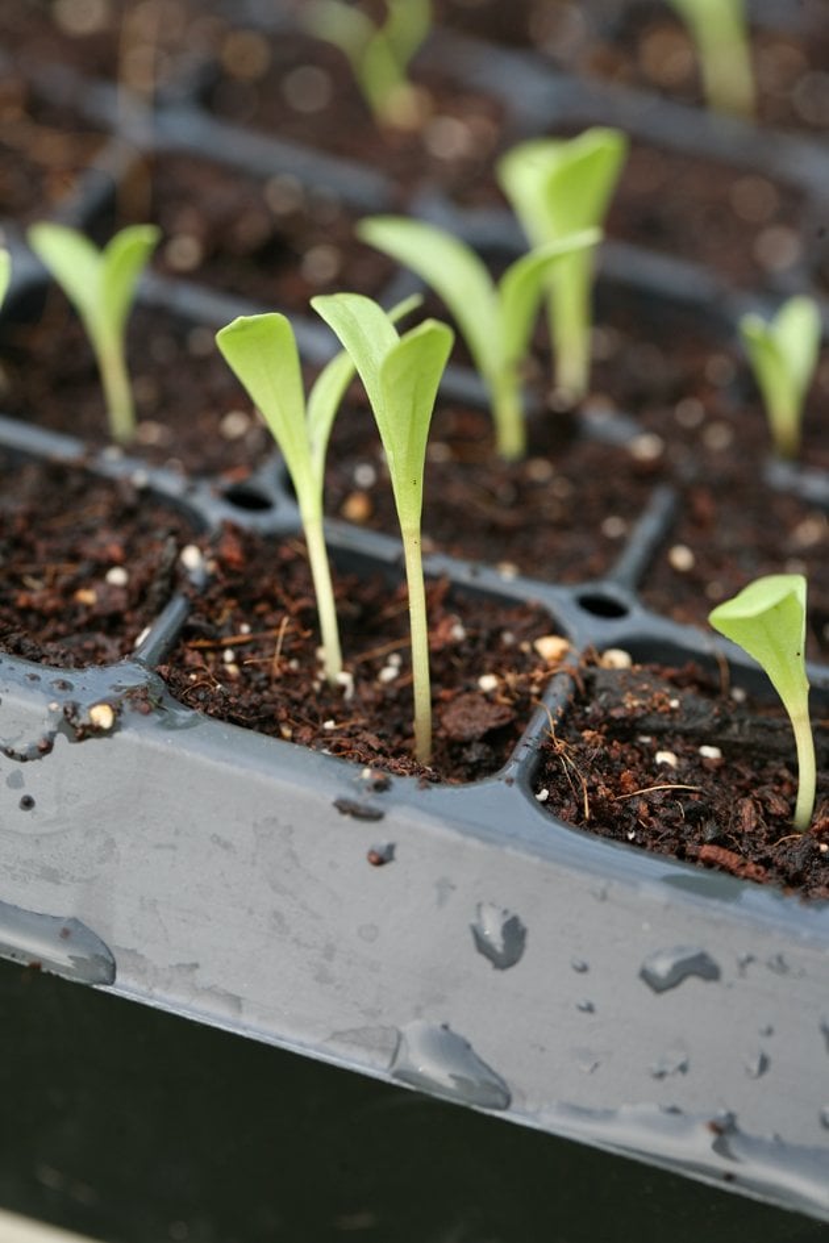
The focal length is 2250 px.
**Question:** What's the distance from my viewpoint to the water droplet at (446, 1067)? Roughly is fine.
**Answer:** 8in.

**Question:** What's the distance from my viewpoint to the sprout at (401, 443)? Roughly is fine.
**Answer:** 9in.

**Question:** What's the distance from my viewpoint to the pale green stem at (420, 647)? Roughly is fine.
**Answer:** 9in.

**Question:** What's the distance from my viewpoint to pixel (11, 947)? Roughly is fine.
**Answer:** 9in.

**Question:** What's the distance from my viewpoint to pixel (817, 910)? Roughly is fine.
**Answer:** 8in.

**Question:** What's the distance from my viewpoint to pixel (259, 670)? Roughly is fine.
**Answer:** 10in.

